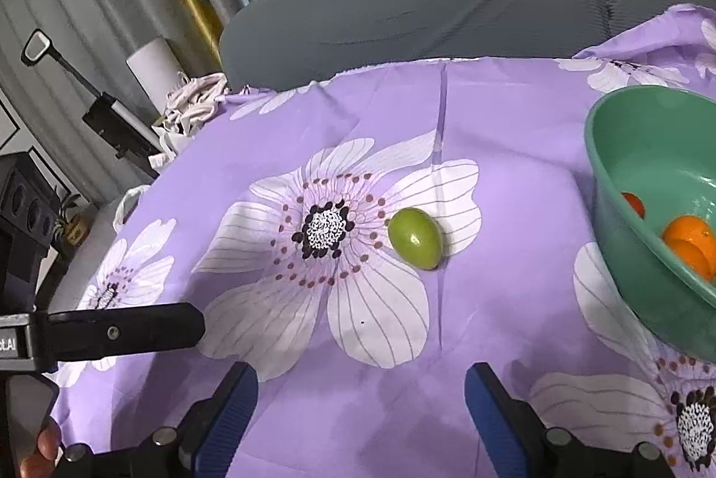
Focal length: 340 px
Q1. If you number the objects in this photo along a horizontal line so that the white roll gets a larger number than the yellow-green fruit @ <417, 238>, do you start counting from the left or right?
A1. Right.

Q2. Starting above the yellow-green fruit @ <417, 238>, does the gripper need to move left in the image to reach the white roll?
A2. Yes.

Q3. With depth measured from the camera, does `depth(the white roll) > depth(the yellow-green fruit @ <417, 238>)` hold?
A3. Yes.

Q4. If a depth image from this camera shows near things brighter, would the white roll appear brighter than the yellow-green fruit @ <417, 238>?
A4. No.

